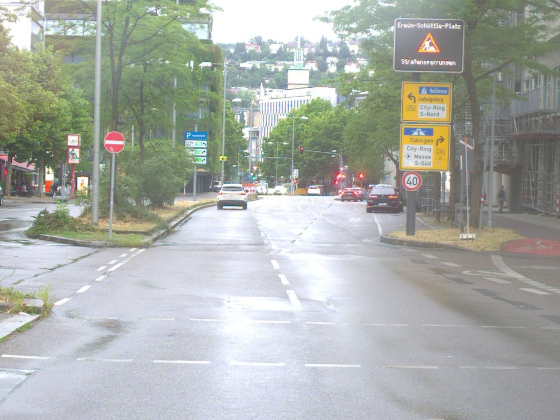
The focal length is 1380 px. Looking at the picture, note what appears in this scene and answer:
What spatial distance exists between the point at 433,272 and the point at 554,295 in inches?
223

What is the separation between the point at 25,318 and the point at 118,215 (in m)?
32.2

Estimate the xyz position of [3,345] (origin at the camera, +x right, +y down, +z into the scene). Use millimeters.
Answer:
(-2661, 1302, 13227)

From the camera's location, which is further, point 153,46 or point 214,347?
point 153,46

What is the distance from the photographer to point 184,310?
58.8 ft

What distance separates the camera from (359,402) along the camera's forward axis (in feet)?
34.5

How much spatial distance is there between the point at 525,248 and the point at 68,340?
25.5 m

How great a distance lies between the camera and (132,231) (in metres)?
42.1

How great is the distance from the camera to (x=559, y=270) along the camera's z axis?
30245 millimetres

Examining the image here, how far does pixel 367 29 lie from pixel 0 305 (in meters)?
29.4

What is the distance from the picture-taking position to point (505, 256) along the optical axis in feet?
114

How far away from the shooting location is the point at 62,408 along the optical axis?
32.7 feet

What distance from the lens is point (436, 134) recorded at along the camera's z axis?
4181cm

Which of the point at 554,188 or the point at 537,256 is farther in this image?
the point at 554,188

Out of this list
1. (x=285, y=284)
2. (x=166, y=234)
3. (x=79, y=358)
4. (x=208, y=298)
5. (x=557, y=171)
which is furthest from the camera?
(x=557, y=171)

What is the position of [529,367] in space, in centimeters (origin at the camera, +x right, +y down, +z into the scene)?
(230, 145, 1276)

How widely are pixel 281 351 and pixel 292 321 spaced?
296cm

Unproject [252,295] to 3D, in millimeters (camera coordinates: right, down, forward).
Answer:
(-420, 1282, 20811)

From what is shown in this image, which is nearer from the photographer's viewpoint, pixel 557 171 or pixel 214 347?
pixel 214 347

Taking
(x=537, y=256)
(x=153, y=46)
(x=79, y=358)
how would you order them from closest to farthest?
1. (x=79, y=358)
2. (x=537, y=256)
3. (x=153, y=46)

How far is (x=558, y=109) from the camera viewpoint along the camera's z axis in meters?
67.9

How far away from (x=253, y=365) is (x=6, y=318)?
14.8 feet

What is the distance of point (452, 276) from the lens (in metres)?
27.2
